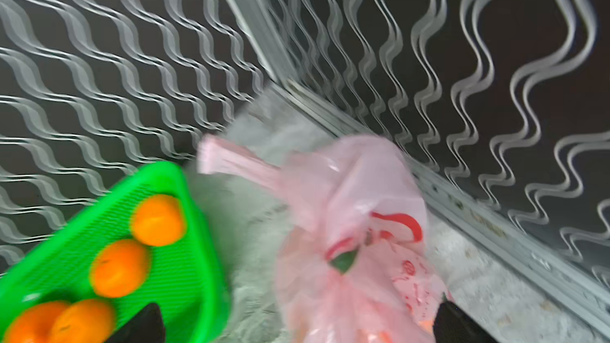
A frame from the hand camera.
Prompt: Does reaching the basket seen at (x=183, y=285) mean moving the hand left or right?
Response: left

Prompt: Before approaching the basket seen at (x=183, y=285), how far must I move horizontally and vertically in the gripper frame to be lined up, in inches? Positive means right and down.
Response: (-7.0, 9.7)

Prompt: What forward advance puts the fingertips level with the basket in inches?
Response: 9.0

